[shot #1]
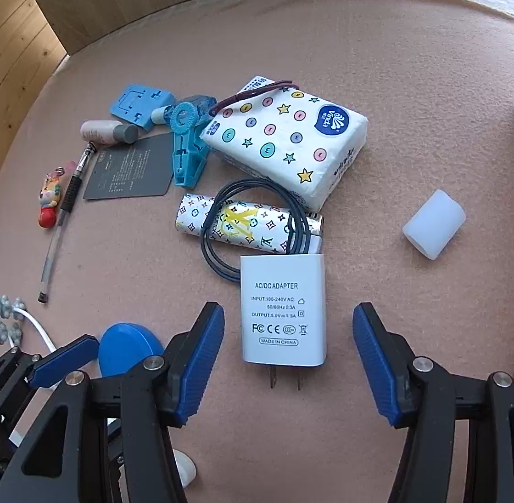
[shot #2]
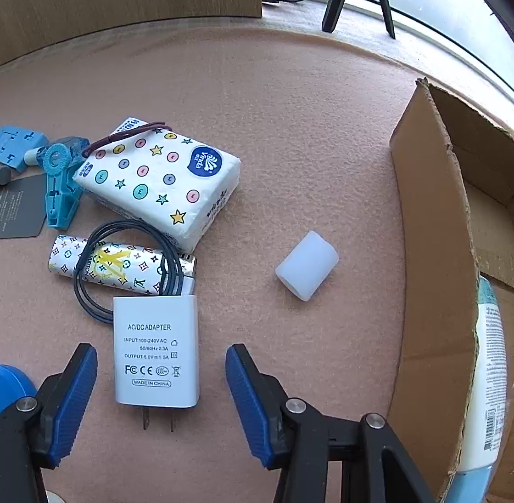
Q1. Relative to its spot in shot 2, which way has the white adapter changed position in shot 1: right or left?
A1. right

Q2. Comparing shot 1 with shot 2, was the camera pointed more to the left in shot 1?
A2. yes

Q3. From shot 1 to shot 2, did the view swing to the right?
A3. yes

